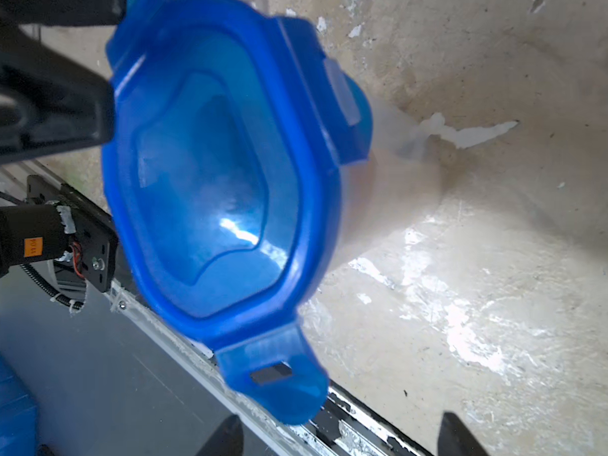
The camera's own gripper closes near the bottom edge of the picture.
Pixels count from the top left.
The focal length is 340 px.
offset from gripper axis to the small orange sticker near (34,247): left: 34.3 centimeters / down: 8.9 centimeters
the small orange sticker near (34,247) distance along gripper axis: 27.2 centimeters
